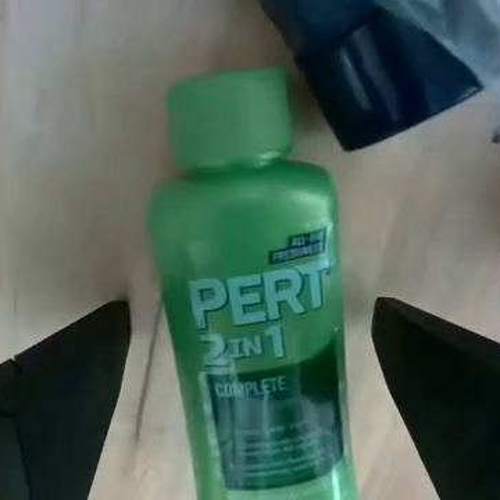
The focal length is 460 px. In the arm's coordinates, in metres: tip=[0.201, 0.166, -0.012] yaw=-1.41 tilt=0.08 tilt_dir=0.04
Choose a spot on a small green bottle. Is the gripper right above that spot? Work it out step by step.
Small green bottle: at (247, 306)
Spot straight below the gripper: (261, 324)
Gap right in the image ≈ -0.005 m
Gap up in the image ≈ 0.017 m
Image right, in the arm's axes = (cos(yaw), sin(yaw)) = (cos(-1.41), sin(-1.41)) = (0.160, -0.987)
Image up, in the arm's axes = (-sin(yaw), cos(yaw)) = (0.987, 0.160)
Move = gap right * image right + gap up * image up = -0.005 * (0.160, -0.987) + 0.017 * (0.987, 0.160) = (0.016, 0.008) m
Target = tip + move = (0.201, 0.166) + (0.016, 0.008) = (0.217, 0.174) m
Length of the move = sqrt(0.016^2 + 0.008^2) = 0.018 m
Lined up (within 0.02 m)? 0.018 < 0.02, so yes
